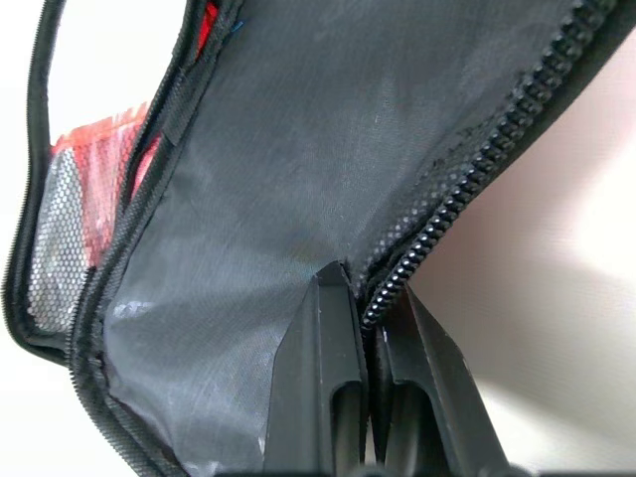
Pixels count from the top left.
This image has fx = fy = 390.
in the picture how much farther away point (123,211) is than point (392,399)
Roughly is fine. 9 centimetres
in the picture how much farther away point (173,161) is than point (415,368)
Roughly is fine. 8 centimetres
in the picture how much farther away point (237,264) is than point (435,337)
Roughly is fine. 5 centimetres
